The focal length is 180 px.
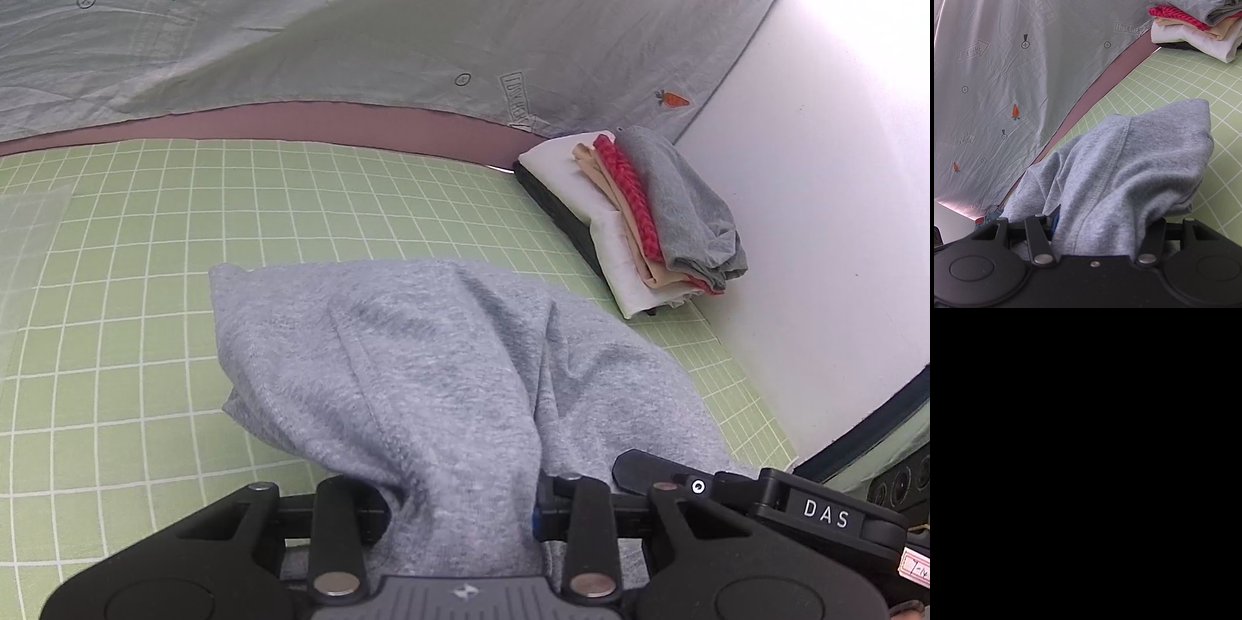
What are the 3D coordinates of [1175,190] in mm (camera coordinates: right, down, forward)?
(47, 19, 86)

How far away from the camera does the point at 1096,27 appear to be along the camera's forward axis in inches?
21.63

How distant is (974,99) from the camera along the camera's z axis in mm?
597

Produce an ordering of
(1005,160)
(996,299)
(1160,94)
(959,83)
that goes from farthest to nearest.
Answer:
(1005,160)
(959,83)
(1160,94)
(996,299)

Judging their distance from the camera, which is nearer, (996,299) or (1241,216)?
(996,299)

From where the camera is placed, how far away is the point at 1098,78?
664 mm

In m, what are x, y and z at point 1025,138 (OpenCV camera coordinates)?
(-0.286, -0.070, 0.774)

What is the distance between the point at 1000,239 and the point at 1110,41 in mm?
726

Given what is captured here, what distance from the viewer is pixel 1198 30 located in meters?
0.294

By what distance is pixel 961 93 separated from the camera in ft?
1.820

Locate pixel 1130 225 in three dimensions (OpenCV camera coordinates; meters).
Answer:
(0.019, 0.032, 0.073)

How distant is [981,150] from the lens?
758mm

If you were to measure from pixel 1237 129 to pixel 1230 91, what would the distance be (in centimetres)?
10.1

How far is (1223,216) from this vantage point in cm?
16.3

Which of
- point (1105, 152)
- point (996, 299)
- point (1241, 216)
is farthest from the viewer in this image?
point (1241, 216)

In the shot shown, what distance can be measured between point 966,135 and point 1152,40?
87.4 cm

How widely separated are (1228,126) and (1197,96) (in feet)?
0.379

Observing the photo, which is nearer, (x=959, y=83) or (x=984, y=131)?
(x=959, y=83)

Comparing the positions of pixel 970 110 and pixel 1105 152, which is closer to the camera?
pixel 1105 152

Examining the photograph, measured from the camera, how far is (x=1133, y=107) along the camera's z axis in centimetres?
46.3

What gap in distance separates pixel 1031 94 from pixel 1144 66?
44.3 cm

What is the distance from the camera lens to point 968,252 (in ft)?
0.159

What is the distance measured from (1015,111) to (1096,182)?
2.256ft
